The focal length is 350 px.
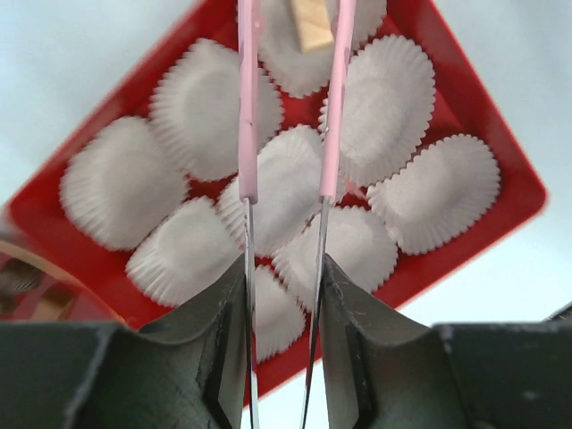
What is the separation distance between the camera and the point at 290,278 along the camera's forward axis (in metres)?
0.254

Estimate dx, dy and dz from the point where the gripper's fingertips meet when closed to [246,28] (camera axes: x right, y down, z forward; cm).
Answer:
(-1.3, -8.4, -2.7)

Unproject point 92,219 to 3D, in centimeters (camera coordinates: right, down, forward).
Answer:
(-13.9, 0.2, 24.6)

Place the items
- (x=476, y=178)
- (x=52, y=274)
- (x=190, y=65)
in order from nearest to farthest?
(x=190, y=65)
(x=476, y=178)
(x=52, y=274)

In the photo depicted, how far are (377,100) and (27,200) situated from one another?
0.224 metres

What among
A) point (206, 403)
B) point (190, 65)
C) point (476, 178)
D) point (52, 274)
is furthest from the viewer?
point (52, 274)

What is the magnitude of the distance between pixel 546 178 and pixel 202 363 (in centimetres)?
28.2

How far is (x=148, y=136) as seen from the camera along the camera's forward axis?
0.226m

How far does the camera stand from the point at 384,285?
24.3cm

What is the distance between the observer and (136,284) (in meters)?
0.251

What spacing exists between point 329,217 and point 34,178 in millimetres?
179

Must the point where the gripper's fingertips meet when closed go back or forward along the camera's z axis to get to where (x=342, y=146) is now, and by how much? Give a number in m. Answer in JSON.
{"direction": "forward", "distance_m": 0.083}

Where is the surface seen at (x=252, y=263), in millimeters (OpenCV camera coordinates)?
(-14, 18, 137)

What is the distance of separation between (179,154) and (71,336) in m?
0.208

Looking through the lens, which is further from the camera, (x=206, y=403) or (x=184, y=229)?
(x=184, y=229)

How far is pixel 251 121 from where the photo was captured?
122 mm

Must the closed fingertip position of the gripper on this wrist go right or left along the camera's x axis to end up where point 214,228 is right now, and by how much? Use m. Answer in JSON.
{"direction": "left", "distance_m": 0.051}

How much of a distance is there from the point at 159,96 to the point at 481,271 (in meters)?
0.267

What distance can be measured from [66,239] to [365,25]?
22.8cm

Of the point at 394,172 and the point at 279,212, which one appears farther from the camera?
the point at 279,212

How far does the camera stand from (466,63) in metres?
0.171

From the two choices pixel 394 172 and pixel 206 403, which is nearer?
pixel 206 403

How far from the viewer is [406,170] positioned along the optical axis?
0.761 ft

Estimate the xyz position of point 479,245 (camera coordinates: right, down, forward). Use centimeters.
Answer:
(11.3, 1.7, 20.6)

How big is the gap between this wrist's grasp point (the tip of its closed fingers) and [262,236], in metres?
0.102

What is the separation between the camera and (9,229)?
0.258 meters

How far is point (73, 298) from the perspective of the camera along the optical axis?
27.9 cm
